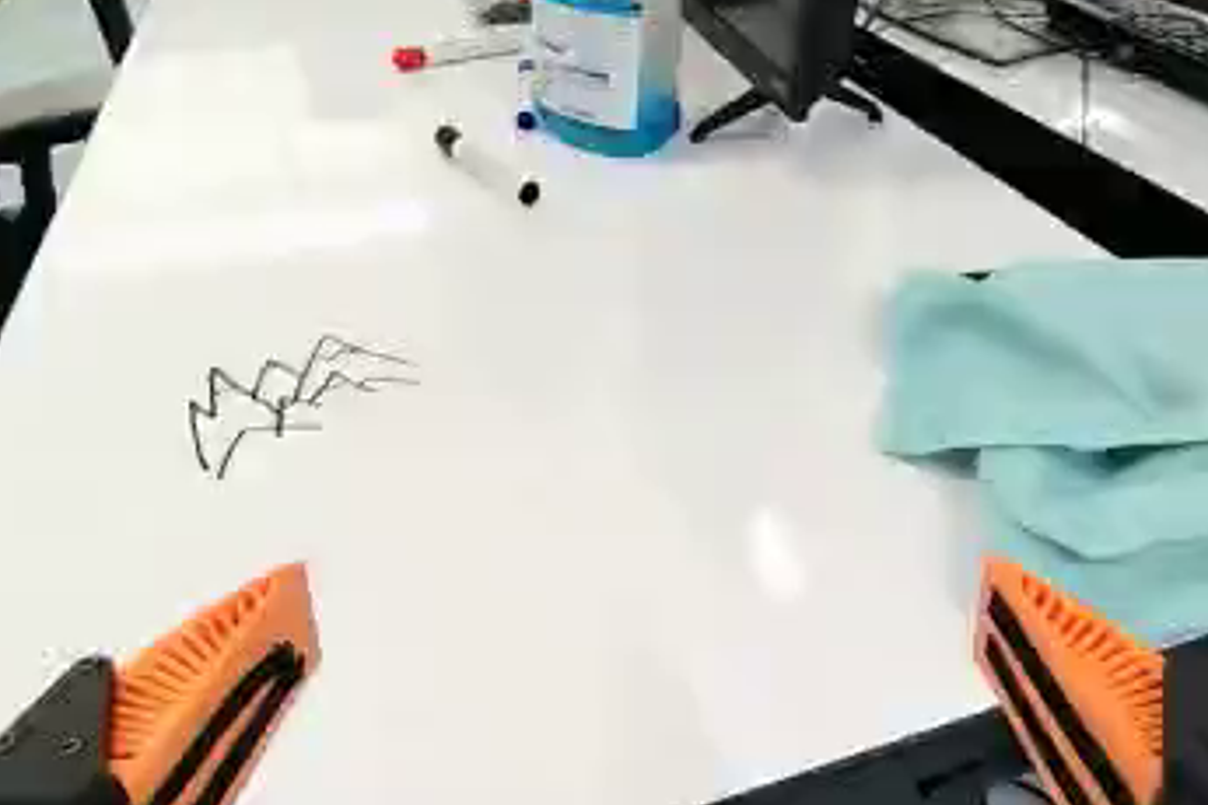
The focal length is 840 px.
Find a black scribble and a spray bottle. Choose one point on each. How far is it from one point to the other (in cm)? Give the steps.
Black scribble: pixel (285, 400), depth ≈ 38.2 cm
Spray bottle: pixel (604, 19), depth ≈ 53.8 cm
Difference across the image ≈ 28.3 cm
Depth difference = 53.8 − 38.2 = 15.6 cm
Total distance = √(difference across the image² + depth difference²) = √(28.3² + 15.6²) = 32.3 cm
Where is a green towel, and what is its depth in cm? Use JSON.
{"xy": [1160, 435], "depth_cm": 31.6}
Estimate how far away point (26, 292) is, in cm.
44.7
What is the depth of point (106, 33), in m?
1.98
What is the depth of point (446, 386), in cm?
39.2
